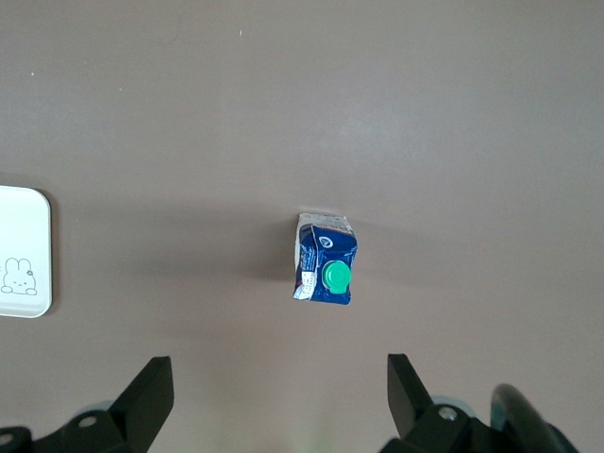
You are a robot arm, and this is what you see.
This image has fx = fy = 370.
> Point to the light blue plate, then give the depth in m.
There isn't a light blue plate in this view.
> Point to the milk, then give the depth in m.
<325, 257>, 0.403 metres
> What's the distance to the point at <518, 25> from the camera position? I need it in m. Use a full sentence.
The depth at the point at <518, 25> is 0.538 metres.
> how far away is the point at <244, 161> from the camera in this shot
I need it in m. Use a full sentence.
The camera is separated from the point at <244, 161> by 0.577 metres.
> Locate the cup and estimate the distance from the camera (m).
I'd need a view that shows the cup, and this one doesn't.
